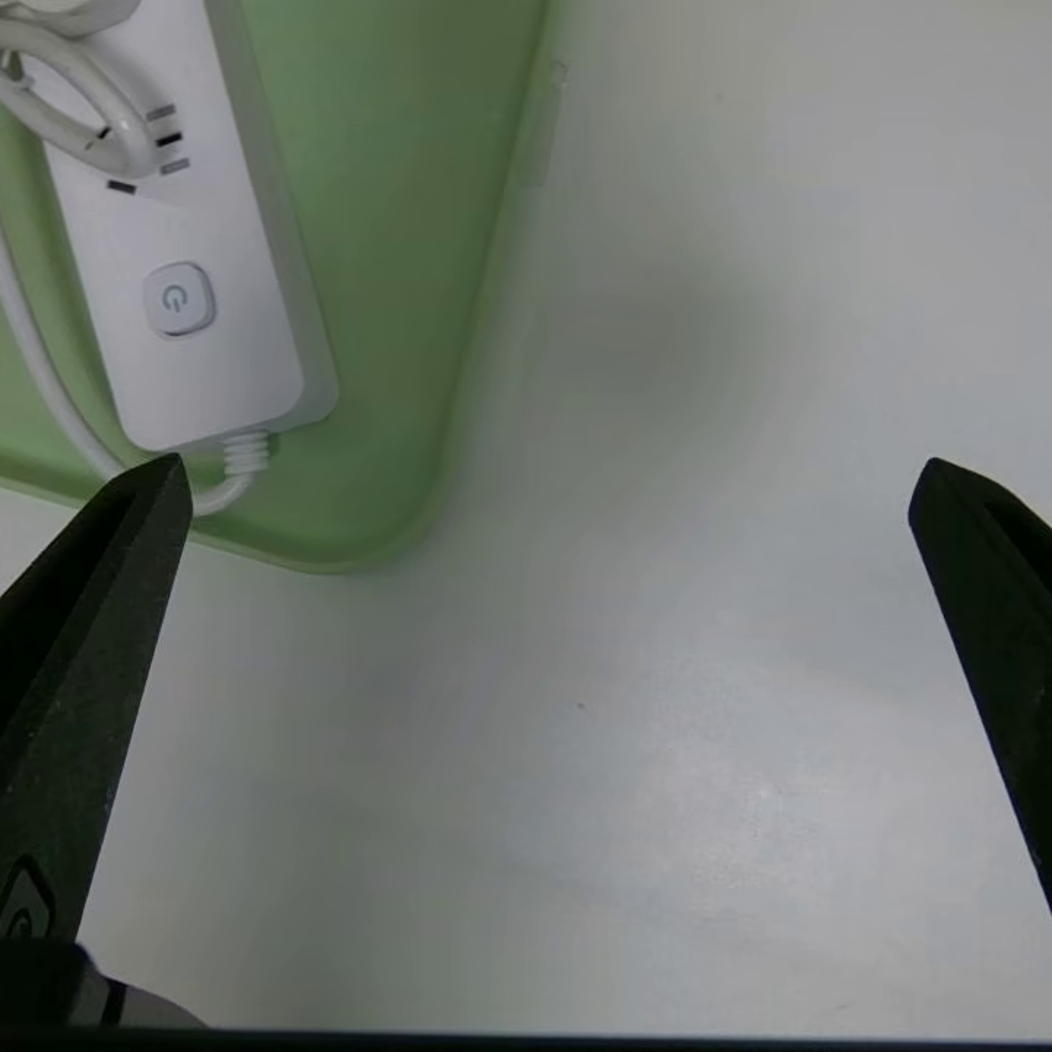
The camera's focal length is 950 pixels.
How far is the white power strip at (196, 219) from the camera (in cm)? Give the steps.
Actual size ≈ 5.3 cm
Opposite edges: (73, 251), (285, 196)
Apparent size = √((285 - 73)² + (251 - 196)²) = 219 px
Distance from the camera = focal length × actual size / apparent size = 950 × 5.3 / 219 = 23.0 cm
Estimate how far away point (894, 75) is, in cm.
22.4
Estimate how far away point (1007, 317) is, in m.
0.225
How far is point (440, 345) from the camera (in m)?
0.248
